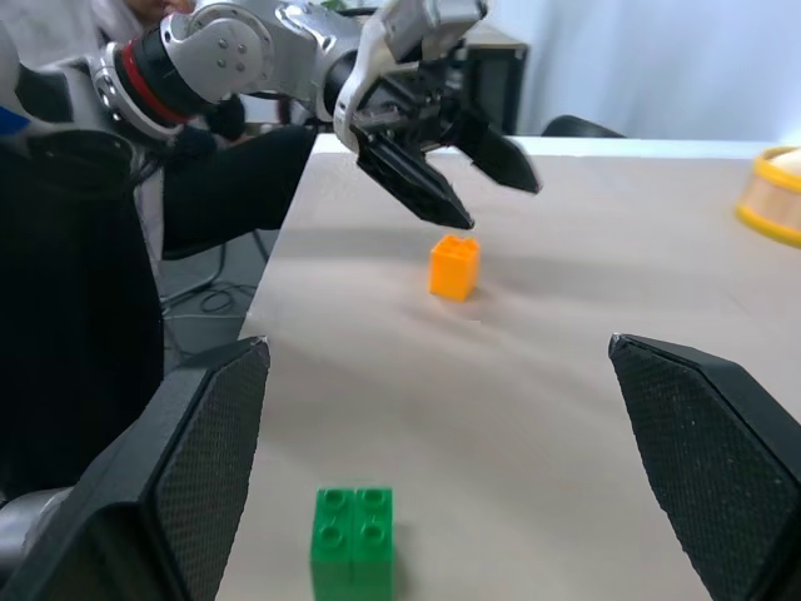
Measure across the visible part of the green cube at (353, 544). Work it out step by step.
Physical span ≈ 2.9 cm
Opposite edges: (311, 544), (393, 544)
Apparent span = 393 - 311 = 82 px
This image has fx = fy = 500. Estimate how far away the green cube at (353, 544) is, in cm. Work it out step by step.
Distance from the camera = focal length * physical span / apparent span = 500 * 2.9 / 82 = 17.7 cm
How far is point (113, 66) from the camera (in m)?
0.315
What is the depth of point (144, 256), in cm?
80.6
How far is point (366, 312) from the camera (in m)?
0.356
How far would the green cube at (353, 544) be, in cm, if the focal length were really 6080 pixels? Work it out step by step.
Distance from the camera = focal length * physical span / apparent span = 6080 * 2.9 / 82 = 215.0 cm
